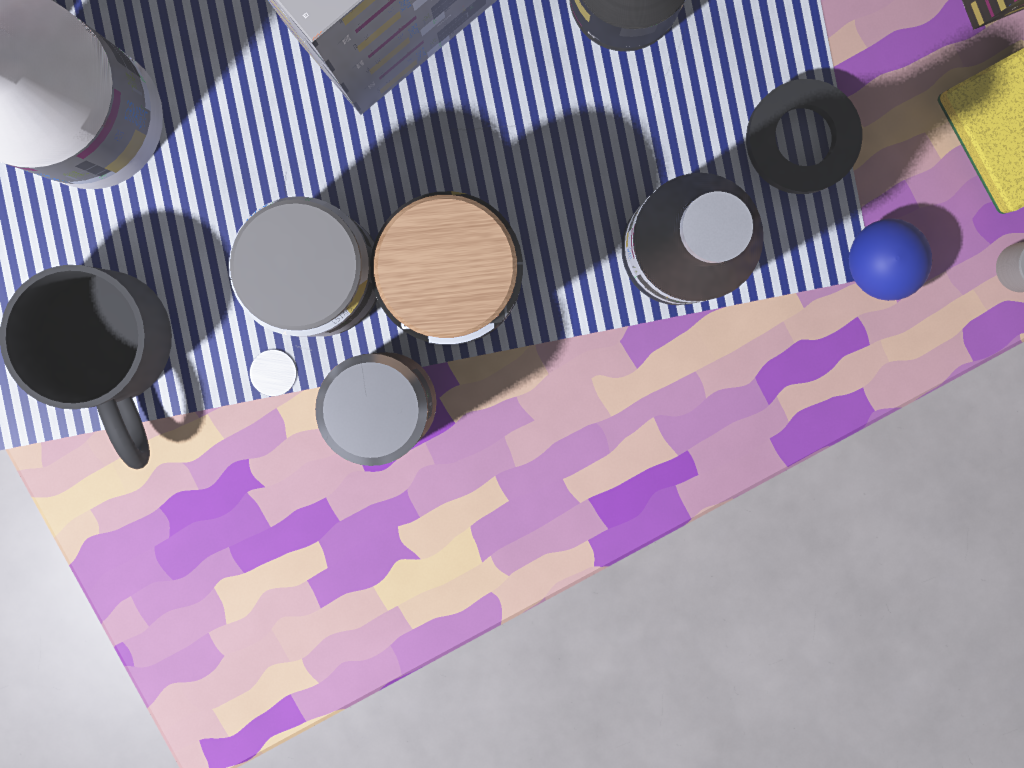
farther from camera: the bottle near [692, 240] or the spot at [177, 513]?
The spot at [177, 513]
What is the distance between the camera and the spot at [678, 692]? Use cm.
Approximately 194.3 centimeters
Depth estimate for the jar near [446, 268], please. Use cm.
Approximately 104.9 centimeters
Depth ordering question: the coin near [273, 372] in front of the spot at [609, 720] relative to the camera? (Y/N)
Y
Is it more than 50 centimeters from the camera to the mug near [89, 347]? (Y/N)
Y
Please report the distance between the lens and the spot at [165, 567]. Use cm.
Approximately 119.0 centimeters
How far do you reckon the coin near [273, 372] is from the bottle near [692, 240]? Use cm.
Approximately 31.2 centimeters
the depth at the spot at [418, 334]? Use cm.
Approximately 106.8 centimeters
